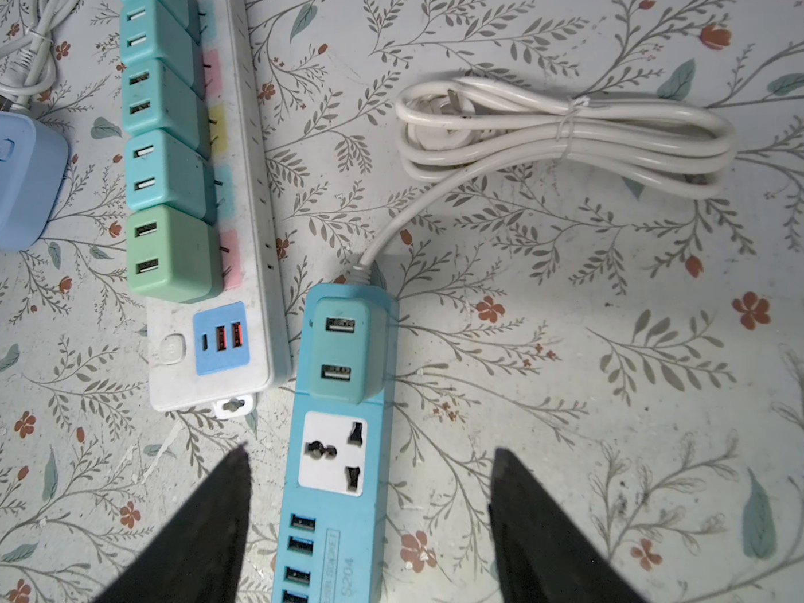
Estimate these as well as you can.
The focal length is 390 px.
> The white strip at pixel (254, 154) would fall on which page of a book spread, left or right, if the image is printed as-is?
left
> Reading the photo as a north-up map, which of the blue strip at pixel (363, 558) or the white strip at pixel (254, 154) would you reach first when walking in from its northern edge?
the white strip
